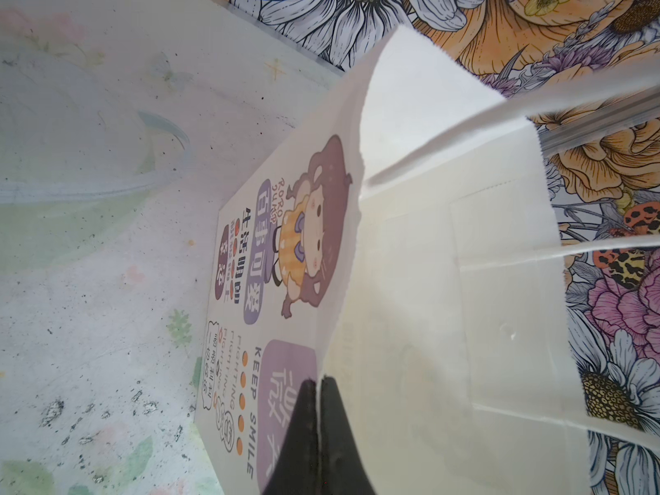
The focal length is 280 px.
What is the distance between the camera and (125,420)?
9.77 inches

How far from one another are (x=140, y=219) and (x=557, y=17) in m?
0.61

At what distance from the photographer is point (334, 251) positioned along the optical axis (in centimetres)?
10.4

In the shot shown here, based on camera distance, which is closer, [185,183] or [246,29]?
[185,183]

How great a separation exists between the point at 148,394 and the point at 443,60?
0.33m

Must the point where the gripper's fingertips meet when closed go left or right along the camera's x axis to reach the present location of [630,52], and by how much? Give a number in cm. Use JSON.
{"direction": "right", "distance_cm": 49.0}

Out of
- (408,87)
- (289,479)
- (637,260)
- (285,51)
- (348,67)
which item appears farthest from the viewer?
(637,260)

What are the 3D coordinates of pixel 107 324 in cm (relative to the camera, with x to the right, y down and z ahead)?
(-20.5, 6.6, 25.0)

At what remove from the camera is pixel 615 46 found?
1.476 feet

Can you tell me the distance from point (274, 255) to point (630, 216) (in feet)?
2.38

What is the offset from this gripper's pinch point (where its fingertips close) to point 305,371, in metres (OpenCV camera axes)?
(-0.005, -0.005, 0.010)

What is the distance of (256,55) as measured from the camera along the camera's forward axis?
382 millimetres

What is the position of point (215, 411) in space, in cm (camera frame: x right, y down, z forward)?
(-8.8, 11.7, 21.3)

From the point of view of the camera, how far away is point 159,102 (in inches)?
11.87

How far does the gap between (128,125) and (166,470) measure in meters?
0.32

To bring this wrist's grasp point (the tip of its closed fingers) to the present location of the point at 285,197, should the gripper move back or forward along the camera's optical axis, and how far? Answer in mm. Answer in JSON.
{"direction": "forward", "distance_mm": 59}

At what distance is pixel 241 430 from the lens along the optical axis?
15.9cm

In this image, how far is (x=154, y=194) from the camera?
286mm

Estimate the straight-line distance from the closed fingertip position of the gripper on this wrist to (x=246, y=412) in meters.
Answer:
0.08

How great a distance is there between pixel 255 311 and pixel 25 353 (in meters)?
0.21

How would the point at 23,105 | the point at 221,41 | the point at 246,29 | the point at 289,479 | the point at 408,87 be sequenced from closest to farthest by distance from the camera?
the point at 289,479 → the point at 408,87 → the point at 23,105 → the point at 221,41 → the point at 246,29

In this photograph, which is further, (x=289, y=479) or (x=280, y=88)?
(x=280, y=88)

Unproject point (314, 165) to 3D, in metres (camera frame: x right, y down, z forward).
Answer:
(-0.008, -0.036, 0.130)

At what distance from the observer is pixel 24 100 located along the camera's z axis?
0.777ft

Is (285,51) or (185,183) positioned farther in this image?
(285,51)

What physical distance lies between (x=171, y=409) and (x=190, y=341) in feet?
0.20

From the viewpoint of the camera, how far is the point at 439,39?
43.9cm
